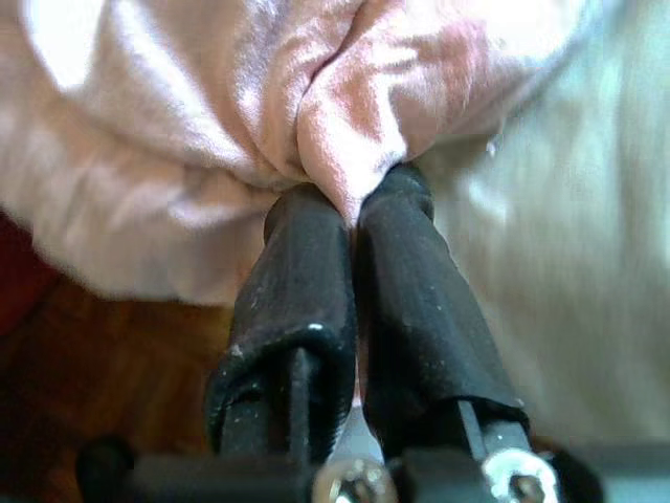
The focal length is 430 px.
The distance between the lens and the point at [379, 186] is 3 inches.
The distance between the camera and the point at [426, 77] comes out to 3 inches.
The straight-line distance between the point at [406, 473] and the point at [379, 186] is 2 inches.
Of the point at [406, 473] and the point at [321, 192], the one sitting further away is the point at [321, 192].
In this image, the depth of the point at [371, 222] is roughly 3 inches.
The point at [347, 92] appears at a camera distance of 3 inches.
